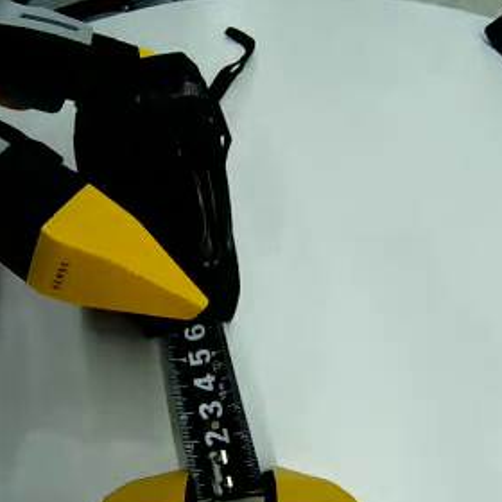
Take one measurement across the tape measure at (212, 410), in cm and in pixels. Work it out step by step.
Actual size ≈ 2.3 cm
Edges: (174, 421), (241, 403)
Size in pixels = √((241 − 174)² + (421 − 403)²) = 69 px
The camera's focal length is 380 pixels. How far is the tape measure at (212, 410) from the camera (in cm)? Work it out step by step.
Depth = focal length × actual size / size in pixels = 380 × 2.3 / 69 = 12.7 cm
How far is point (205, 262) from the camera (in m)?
0.13
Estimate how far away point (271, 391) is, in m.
0.14
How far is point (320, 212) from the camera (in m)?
0.18
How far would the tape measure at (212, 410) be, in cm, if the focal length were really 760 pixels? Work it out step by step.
Depth = focal length × actual size / size in pixels = 760 × 2.3 / 69 = 25.3 cm
